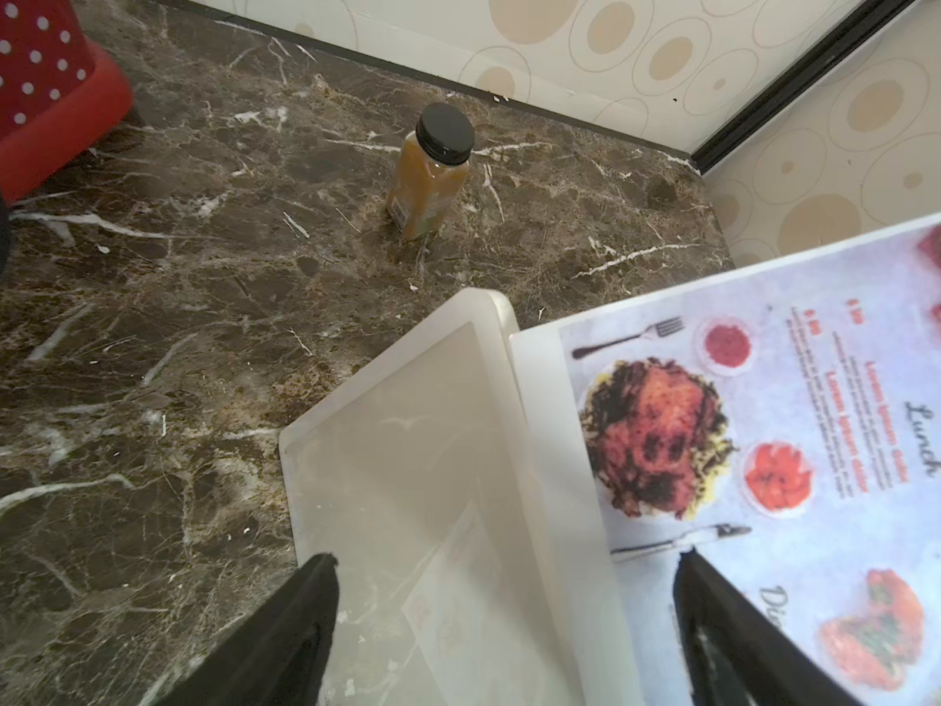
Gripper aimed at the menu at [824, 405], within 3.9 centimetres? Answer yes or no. no
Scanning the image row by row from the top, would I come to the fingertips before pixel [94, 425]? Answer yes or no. No.
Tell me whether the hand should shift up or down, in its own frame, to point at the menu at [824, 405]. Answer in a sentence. In gripper coordinates, pointing straight at the menu at [824, 405] requires the gripper to move up.
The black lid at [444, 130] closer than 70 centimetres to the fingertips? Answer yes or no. yes
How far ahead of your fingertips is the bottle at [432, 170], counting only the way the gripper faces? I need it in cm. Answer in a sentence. Measured along the approach axis, the fingertips are short of the bottle at [432, 170] by 26.4 centimetres.
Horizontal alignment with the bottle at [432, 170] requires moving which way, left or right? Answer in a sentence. The lateral correction needed for the bottle at [432, 170] is to the left.
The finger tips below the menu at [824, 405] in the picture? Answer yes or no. Yes.
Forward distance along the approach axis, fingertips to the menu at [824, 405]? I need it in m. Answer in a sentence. The axial distance from the jaws to the menu at [824, 405] is 0.021 metres.
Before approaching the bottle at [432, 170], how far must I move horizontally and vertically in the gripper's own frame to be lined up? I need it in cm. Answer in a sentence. Aligning the claw with the bottle at [432, 170] in the tool frame takes 5.4 centimetres left and 6.8 centimetres up.
